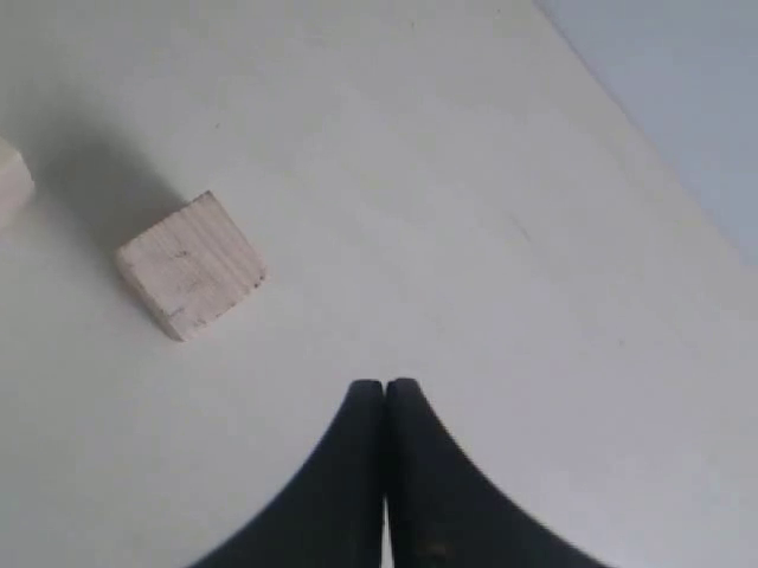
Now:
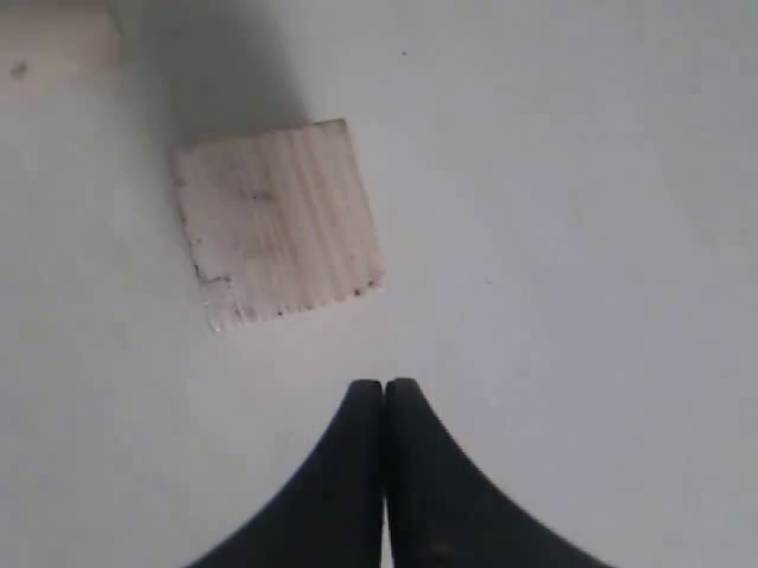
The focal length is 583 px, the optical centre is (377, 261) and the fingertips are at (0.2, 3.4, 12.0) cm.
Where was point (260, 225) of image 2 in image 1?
[187, 271]
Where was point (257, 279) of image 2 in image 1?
[199, 302]
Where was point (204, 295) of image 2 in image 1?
[169, 324]
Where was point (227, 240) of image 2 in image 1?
[172, 287]
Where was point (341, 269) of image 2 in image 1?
[242, 276]
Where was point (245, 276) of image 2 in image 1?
[191, 303]
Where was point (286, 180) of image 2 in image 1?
[190, 239]
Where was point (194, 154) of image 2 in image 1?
[131, 245]
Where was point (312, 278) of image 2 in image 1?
[228, 288]
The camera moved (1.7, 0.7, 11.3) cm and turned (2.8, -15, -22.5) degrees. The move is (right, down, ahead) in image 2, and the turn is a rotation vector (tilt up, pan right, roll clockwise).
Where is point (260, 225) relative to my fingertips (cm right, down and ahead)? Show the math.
In image 1: (187, 271)
Lens distortion: small
Corrected for the turn = (187, 271) rotated by (-2.8, 15, 22.5) degrees = (347, 257)
Disparity in x = 347 - 260 = 87 px
Pixels from centre = 347 - 377 = -30 px
Depth = (focal length * move right - pixels from centre * move ahead) / disparity = (583 * 1.7 - (-30) * 11.3) / 87 = (991.1 - (-339)) / 87 = 1330.1 / 87 = 15.3 cm
Right of the camera = (x - centre x) * depth / focal length = (260 - 377) * 15.3 / 583 = -3.1 cm
Down from the camera = (y - centre y) * depth / focal length = (225 - 261) * 15.3 / 583 = -0.9 cm
Offset = (right, down, depth) - fingertips = (-3.1, -0.9, 15.3) - (0.2, 3.4, 12.0) = (-3.3, -4.3, 3.3) cm
Would closing now pinch that exact spot? no
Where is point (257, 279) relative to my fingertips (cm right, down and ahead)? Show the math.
In image 1: (199, 302)
Lens distortion: small
Corrected for the turn = (199, 302) rotated by (-2.8, 15, 22.5) degrees = (346, 288)
Disparity in x = 346 - 257 = 89 px
Pixels from centre = 346 - 377 = -31 px
Depth = (focal length * move right - pixels from centre * move ahead) / disparity = (583 * 1.7 - (-31) * 11.3) / 89 = (991.1 - (-350.3)) / 89 = 1341.4 / 89 = 15.1 cm
Right of the camera = (x - centre x) * depth / focal length = (257 - 377) * 15.1 / 583 = -3.1 cm
Down from the camera = (y - centre y) * depth / focal length = (279 - 261) * 15.1 / 583 = 0.5 cm
Offset = (right, down, depth) - fingertips = (-3.1, 0.5, 15.1) - (0.2, 3.4, 12.0) = (-3.3, -2.9, 3.1) cm
Would closing now pinch that exact spot? no
